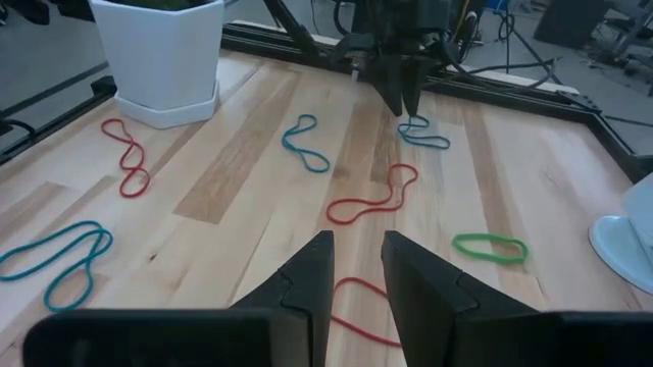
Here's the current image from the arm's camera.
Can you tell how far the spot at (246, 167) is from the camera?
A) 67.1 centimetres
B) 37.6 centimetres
B
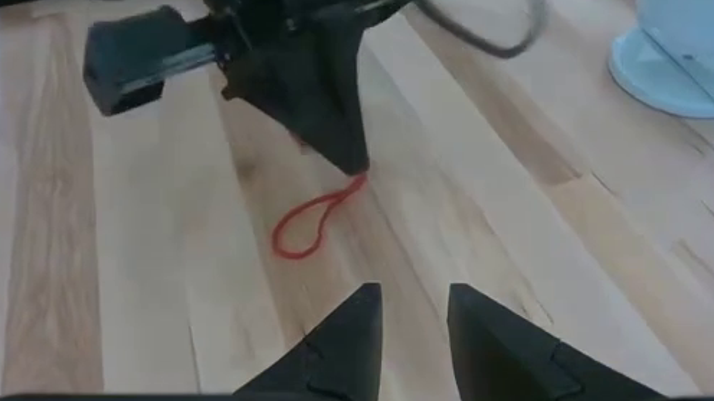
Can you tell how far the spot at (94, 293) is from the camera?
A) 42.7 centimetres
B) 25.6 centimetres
B
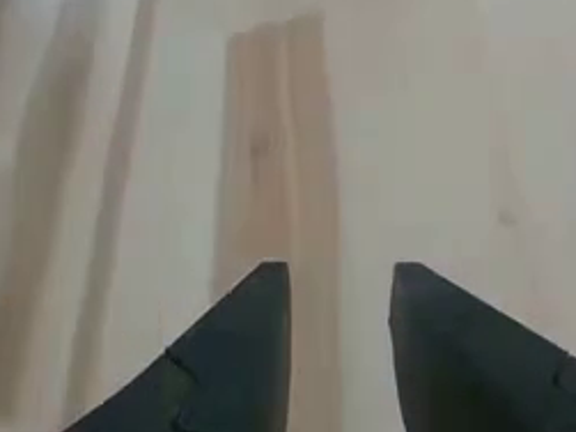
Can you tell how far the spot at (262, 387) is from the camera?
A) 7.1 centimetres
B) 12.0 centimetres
A
